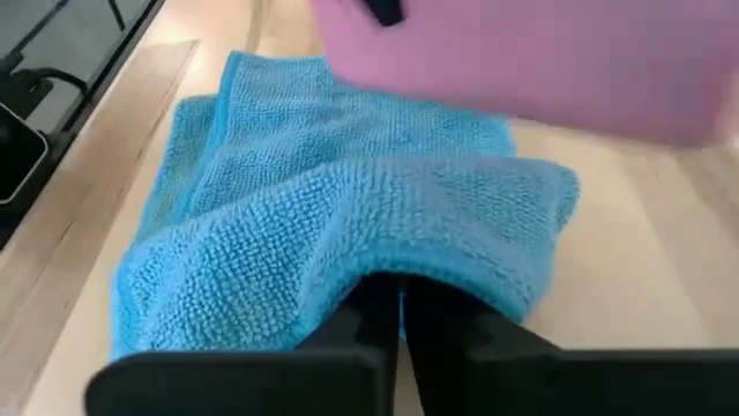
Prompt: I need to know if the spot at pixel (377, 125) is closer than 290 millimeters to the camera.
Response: yes

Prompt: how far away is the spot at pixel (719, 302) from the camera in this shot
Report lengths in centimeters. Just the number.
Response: 12.2

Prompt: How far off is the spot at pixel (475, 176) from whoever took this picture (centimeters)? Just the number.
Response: 11.1

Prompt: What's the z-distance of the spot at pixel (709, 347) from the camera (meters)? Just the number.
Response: 0.114

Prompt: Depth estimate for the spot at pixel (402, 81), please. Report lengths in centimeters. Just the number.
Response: 18.2

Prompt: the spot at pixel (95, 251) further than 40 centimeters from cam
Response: no

